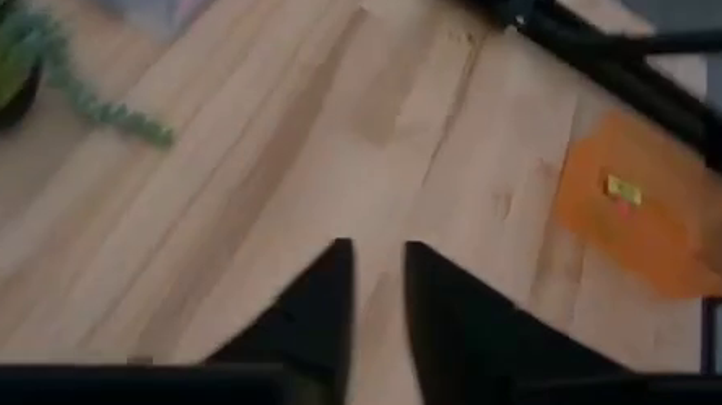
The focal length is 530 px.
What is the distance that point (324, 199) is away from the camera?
45.2cm

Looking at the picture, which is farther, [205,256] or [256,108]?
[256,108]

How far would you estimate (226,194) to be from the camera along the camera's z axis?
0.418 metres

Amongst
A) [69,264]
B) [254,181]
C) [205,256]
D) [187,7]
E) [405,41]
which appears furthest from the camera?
[405,41]

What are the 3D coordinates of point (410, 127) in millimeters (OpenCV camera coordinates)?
(49, -74, 523)

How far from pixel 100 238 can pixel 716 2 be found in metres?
3.501

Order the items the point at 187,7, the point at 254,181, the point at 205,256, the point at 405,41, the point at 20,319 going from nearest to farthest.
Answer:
the point at 20,319
the point at 205,256
the point at 254,181
the point at 187,7
the point at 405,41

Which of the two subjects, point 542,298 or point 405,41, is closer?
point 542,298

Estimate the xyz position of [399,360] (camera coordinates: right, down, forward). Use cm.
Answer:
(3.0, 12.4, 42.3)

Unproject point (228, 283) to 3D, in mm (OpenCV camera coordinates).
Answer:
(-99, 60, 391)

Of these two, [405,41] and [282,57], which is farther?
[405,41]

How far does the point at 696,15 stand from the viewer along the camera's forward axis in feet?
9.046

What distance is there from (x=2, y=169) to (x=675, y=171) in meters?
0.637

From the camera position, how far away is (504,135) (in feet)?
1.870

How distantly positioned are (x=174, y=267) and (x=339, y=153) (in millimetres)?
176

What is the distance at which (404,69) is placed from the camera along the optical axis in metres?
0.552

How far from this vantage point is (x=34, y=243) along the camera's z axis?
0.349 metres

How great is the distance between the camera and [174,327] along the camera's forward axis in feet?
1.198

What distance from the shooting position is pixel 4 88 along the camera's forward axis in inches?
12.28

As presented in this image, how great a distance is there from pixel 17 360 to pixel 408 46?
1.483ft

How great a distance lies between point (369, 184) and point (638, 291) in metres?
0.306

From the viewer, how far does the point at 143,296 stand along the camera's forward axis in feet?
1.195

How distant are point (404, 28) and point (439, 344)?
0.539m
